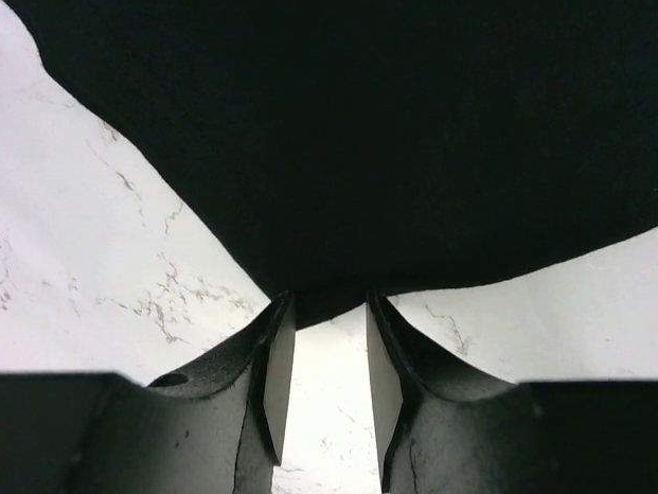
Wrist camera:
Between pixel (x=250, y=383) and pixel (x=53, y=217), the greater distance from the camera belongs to pixel (x=53, y=217).
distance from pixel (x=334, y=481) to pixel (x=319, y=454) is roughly 2.8 cm
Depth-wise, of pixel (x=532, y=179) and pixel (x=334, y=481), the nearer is pixel (x=532, y=179).
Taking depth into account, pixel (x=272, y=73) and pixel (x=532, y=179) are 7.7 cm apart.
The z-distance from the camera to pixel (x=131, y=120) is 12.8 cm.
